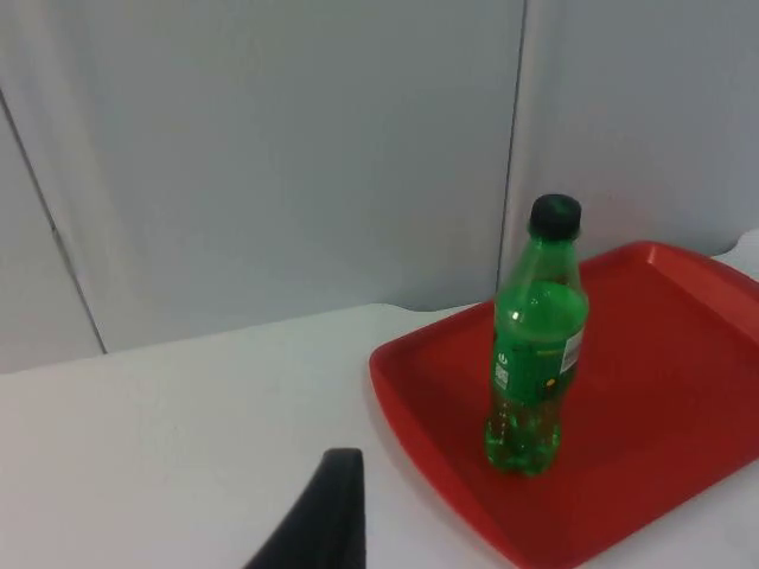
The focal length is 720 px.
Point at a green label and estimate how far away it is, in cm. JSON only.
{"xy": [530, 372], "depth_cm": 49.0}
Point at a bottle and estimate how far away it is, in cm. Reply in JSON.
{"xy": [541, 302], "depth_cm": 46.1}
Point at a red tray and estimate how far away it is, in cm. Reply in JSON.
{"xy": [659, 421], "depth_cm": 61.7}
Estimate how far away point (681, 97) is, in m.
0.661
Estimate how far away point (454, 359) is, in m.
0.671
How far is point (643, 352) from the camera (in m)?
0.677
